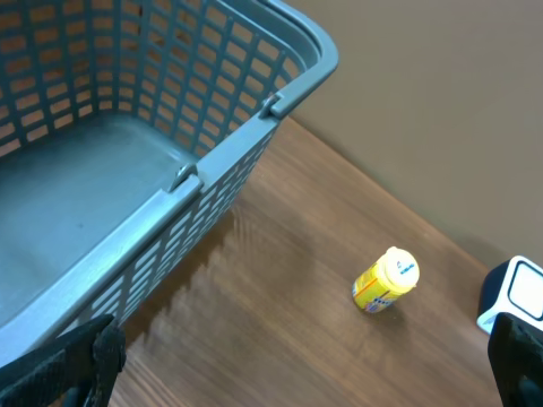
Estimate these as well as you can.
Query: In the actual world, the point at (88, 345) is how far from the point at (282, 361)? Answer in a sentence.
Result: The vector from the point at (88, 345) to the point at (282, 361) has a length of 39.2 cm.
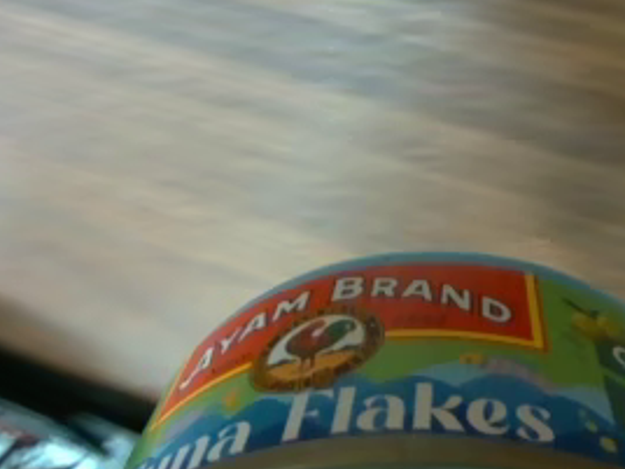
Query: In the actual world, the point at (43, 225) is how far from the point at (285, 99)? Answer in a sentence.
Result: The vector from the point at (43, 225) to the point at (285, 99) has a length of 13.0 cm.
